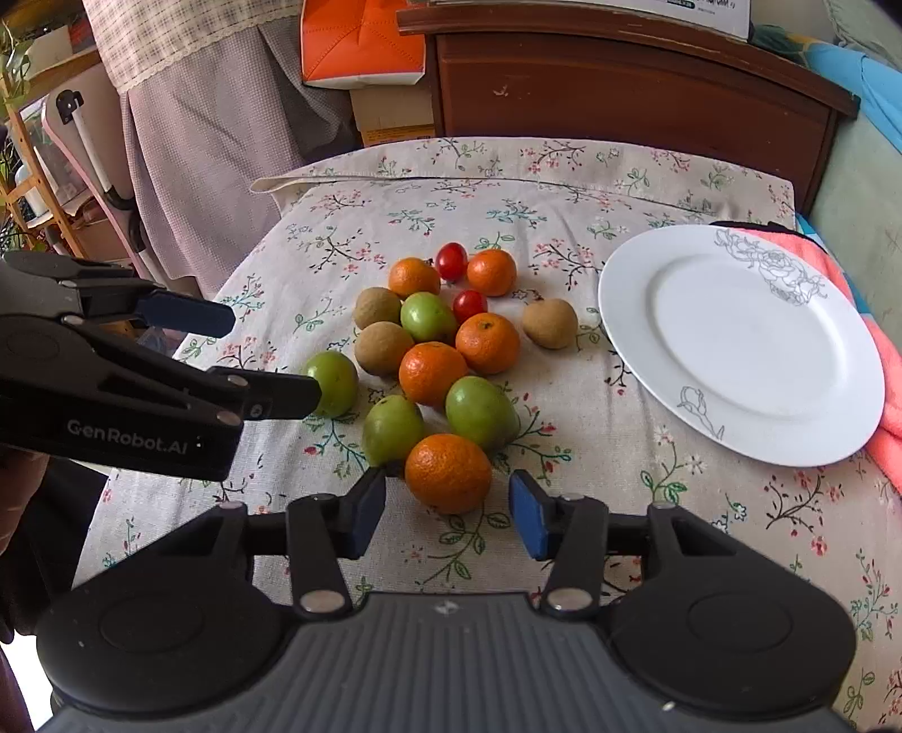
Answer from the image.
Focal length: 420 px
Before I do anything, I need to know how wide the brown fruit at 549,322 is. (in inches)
about 1.1 inches
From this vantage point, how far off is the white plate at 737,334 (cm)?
about 20.5 centimeters
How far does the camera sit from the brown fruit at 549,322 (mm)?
about 202 millimeters
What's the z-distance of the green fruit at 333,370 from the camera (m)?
about 0.193 meters
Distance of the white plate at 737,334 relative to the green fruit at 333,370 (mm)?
about 228 millimeters
